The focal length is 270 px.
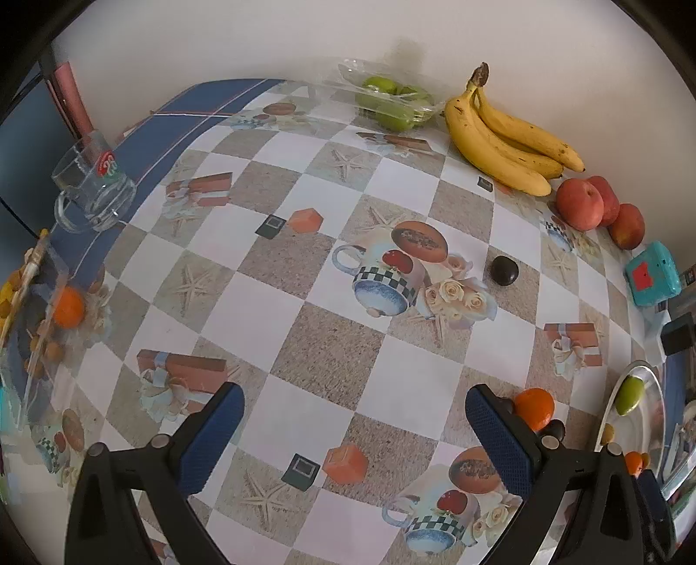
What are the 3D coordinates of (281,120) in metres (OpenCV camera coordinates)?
(-0.096, -0.250, 0.287)

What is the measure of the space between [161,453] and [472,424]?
11.5cm

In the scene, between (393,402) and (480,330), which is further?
(480,330)

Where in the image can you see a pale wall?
(260, 39)

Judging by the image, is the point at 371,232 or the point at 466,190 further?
the point at 466,190

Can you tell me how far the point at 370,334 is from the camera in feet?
0.643

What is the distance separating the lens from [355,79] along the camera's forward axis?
30.4 centimetres

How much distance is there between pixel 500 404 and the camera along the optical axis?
0.085 metres

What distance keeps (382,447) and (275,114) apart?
41.3 cm

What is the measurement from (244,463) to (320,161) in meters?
0.286

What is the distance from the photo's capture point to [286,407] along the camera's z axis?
6.80 inches

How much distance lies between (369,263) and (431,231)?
0.069m

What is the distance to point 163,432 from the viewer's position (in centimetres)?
15.5

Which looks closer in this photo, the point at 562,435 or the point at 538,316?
the point at 562,435

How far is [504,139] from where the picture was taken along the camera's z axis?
10.76 inches

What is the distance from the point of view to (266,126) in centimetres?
27.8

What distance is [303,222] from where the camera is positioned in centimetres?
22.8

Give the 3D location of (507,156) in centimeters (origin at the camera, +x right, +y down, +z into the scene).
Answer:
(19.4, -18.7, 25.5)
